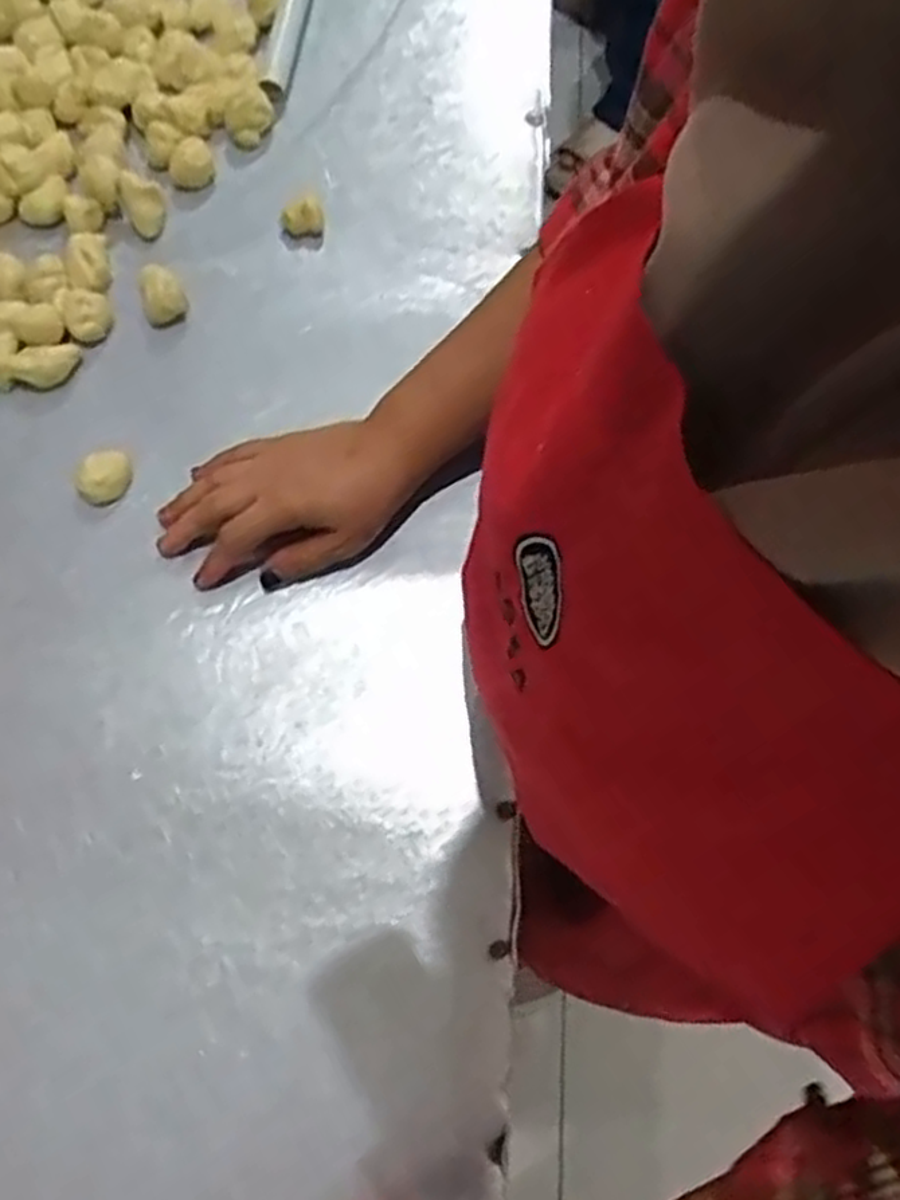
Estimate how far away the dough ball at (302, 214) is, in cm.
62.2
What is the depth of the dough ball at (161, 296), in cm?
60.4
